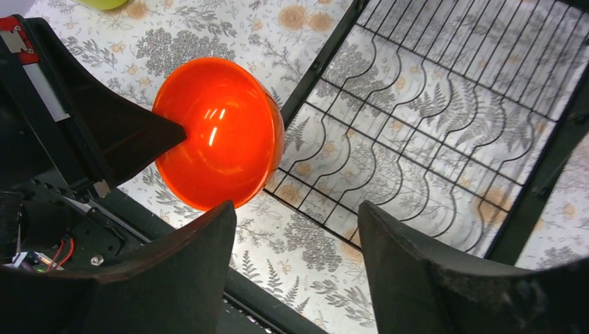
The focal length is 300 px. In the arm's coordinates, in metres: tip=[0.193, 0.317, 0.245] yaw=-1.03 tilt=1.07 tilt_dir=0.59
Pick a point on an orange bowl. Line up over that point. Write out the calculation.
Orange bowl: at (217, 168)
Where the gripper would land: (315, 219)
Gap right in the picture ~ -0.075 m
Gap up in the picture ~ 0.039 m
Picture right, in the arm's axes = (cos(yaw), sin(yaw)) = (cos(-1.03), sin(-1.03)) = (0.515, -0.857)
Picture up, in the arm's axes = (-sin(yaw), cos(yaw)) = (0.857, 0.515)
Move = gap right * picture right + gap up * picture up = -0.075 * (0.515, -0.857) + 0.039 * (0.857, 0.515) = (-0.005, 0.084) m
Target = tip + move = (0.193, 0.317) + (-0.005, 0.084) = (0.188, 0.401) m
Length of the move = sqrt((-0.005)**2 + 0.084**2) = 0.084 m
Lined up already (within 0.02 m)? 0.084 >= 0.02, so no
